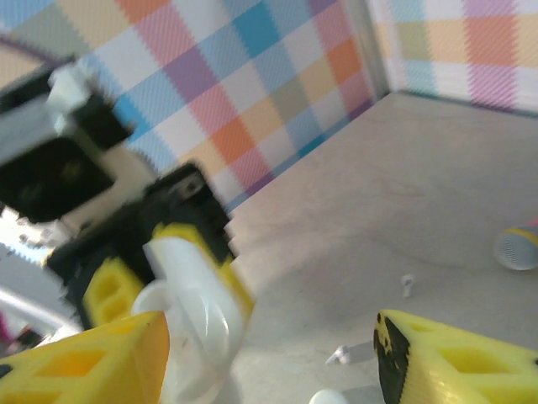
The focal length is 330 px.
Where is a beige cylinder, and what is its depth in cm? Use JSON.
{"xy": [517, 248], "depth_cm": 38.8}
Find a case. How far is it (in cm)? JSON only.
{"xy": [197, 307], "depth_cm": 11.9}
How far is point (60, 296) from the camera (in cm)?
43.7
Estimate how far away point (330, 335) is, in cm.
46.1
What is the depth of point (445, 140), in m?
0.63
